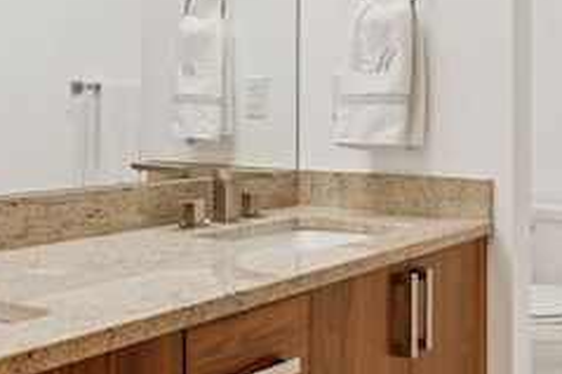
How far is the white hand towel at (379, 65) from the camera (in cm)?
203.5
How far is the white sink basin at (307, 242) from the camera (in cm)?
203.6
